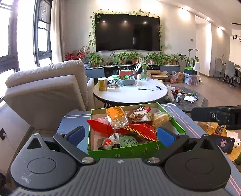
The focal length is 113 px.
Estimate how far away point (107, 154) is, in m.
0.255
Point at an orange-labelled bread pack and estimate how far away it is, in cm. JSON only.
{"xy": [116, 116], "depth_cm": 28.3}
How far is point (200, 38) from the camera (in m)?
2.805
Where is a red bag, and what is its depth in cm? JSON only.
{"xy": [140, 129], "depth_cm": 28.7}
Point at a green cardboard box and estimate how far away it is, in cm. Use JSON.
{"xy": [125, 152], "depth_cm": 26.1}
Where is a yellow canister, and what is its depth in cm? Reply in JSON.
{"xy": [102, 84], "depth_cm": 104.0}
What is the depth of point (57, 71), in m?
0.545
